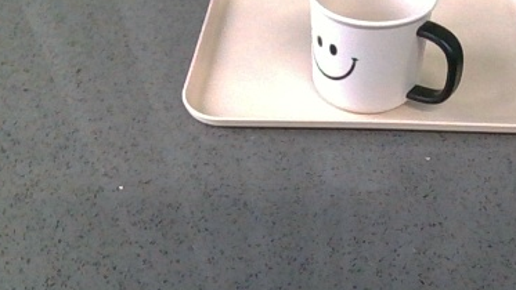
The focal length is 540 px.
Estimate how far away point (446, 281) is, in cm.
34.6
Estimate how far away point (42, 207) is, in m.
0.381
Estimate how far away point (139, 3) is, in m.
0.547
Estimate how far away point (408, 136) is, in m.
0.427
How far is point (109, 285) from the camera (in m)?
0.342
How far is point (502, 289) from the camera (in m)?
0.344
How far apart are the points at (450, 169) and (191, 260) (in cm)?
19.9
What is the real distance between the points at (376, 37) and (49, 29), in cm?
33.5
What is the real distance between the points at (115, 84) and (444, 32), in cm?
27.9
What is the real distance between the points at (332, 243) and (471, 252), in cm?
9.3
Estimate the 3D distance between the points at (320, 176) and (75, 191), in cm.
17.7
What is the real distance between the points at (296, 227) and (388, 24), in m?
0.159
